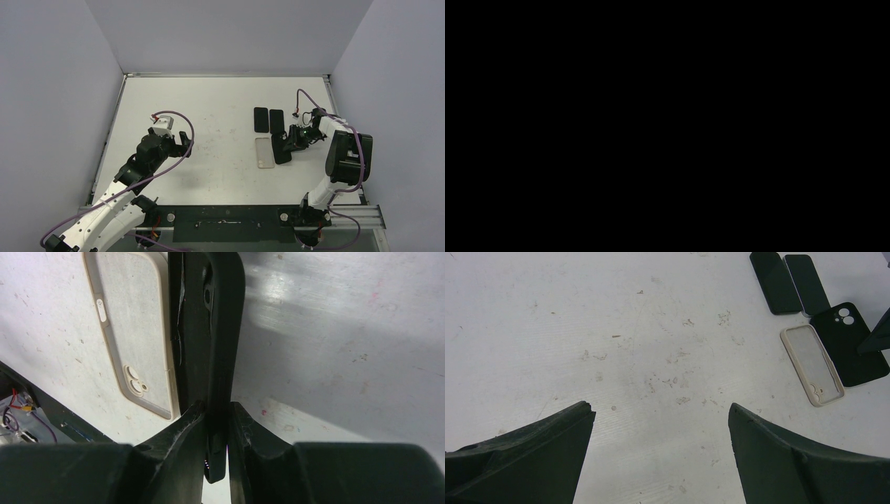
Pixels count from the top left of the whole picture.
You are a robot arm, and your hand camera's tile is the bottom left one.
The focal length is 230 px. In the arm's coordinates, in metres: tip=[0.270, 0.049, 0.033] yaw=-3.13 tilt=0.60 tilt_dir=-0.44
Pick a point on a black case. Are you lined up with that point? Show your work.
Black case: pixel (217, 331)
Going straight down, the gripper lands at: (234, 385)
Error right in the image ≈ 0.011 m, ignoring height (the point only appears left of the landing spot because of the viewpoint)
Error up in the image ≈ 0.061 m
Image right, in the arm's axes = (cos(yaw), sin(yaw)) = (cos(-3.13), sin(-3.13)) = (-1.000, -0.012)
Image up, in the arm's axes = (-sin(yaw), cos(yaw)) = (0.012, -1.000)
Move = error right × image right + error up × image up = 0.011 × (-1.000, -0.012) + 0.061 × (0.012, -1.000) = (-0.010, -0.061) m
New position = tip + move = (0.270, 0.049) + (-0.010, -0.061) = (0.260, -0.012) m
Distance to move = √((-0.010)² + (-0.061)²) = 0.062 m
Lined up (within 0.02 m)? 0.062 ≥ 0.02, so no
